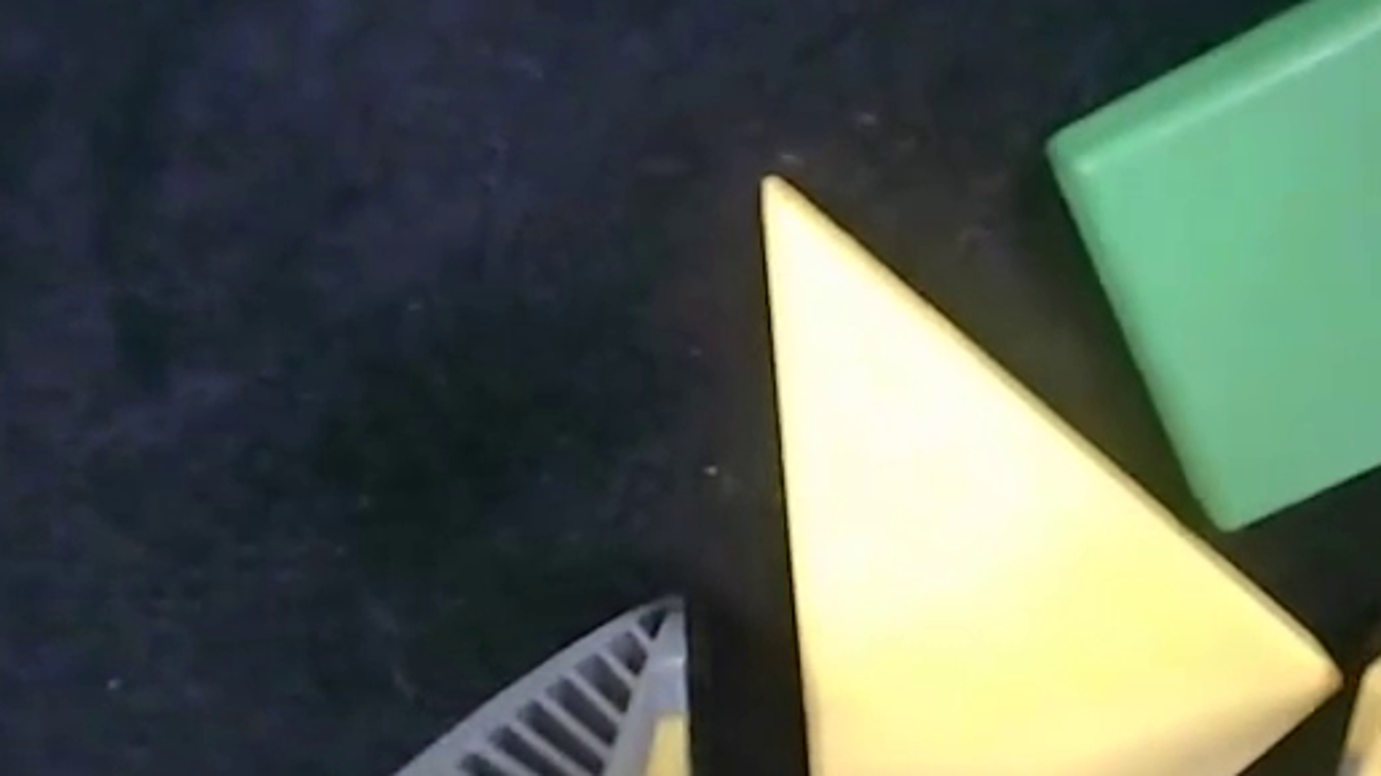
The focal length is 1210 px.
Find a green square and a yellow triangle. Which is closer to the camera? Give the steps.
Green square: pixel (1355, 226), depth: about 8.7 cm
Yellow triangle: pixel (1042, 670), depth: about 10.7 cm
Depths: 8.7 < 10.7
Closer: green square
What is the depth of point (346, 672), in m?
0.110
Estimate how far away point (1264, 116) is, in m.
0.084
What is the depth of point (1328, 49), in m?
0.082
